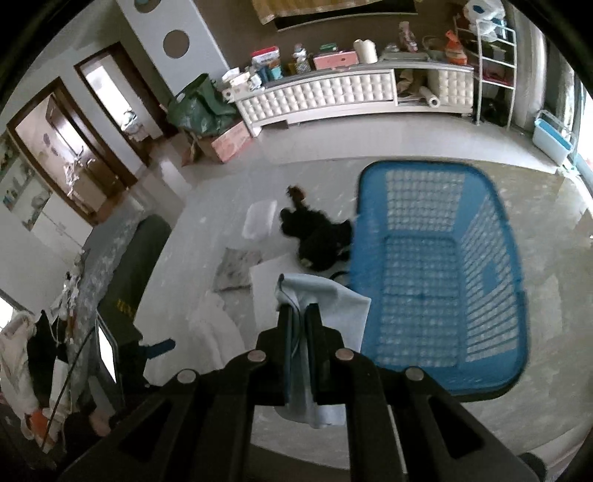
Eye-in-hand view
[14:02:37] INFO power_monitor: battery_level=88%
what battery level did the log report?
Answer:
the log reported a battery level of 88%.
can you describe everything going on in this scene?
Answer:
two dark gripper arms are holding a pale cloth in a living room, right beside an empty blue plastic basket. a fluffy black item and some pale cloths lie nearby, and a long white tufted cabinet covered in odds and ends stands along the far wall. there's a pile of clothes on the left and a couple of open doorways behind it.
Where along the depth axis is the pale blue cloth near (x=326, y=300), counting from the camera? Report lengths in centimetres. Number only.
Answer:
13
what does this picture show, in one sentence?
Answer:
a pair of dark robotic grippers holding up a light cloth next to a blue laundry-style basket in a lived-in home.
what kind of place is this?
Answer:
a cluttered living room
